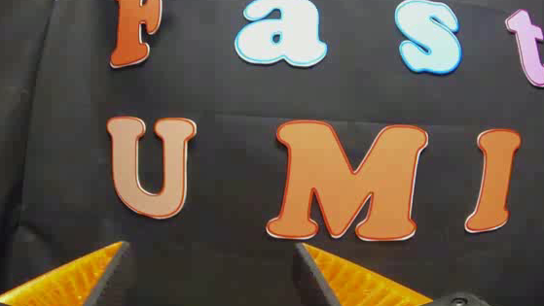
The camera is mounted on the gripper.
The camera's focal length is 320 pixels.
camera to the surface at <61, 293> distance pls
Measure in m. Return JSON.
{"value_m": 0.080}
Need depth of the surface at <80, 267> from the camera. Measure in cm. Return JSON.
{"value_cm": 10.1}
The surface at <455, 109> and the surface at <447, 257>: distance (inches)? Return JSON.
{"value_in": 15.6}
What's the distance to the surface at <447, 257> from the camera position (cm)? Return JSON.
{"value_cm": 63.5}
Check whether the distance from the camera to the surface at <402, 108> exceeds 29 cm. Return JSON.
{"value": true}
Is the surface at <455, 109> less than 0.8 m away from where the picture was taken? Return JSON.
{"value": true}
